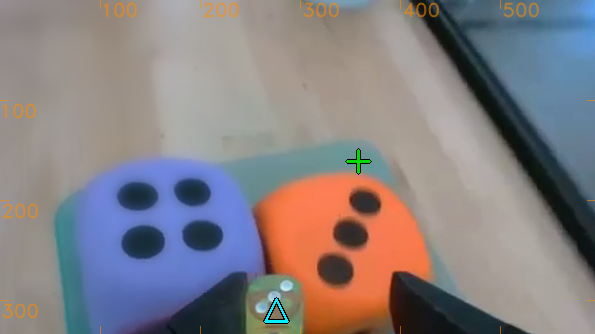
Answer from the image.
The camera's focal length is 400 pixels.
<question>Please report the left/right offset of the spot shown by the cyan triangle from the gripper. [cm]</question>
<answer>Lining my fingers up with the spot shown by the cyan triangle takes a sideways move of 1.1 centimeters left.</answer>
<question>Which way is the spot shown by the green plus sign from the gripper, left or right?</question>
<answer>Relative to the end effector, the spot shown by the green plus sign falls on the right.</answer>
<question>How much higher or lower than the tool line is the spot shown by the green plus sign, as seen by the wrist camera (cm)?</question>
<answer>The tool-frame vertical offset from the gripper line to the spot shown by the green plus sign comes out to 0.4 centimeters up.</answer>
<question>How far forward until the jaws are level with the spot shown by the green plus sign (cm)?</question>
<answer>The approach-axis offset between the TCP and the spot shown by the green plus sign is 14.1 centimeters.</answer>
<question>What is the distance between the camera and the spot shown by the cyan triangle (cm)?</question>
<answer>In this image, the depth of the spot shown by the cyan triangle is roughly 10.5 centimeters.</answer>
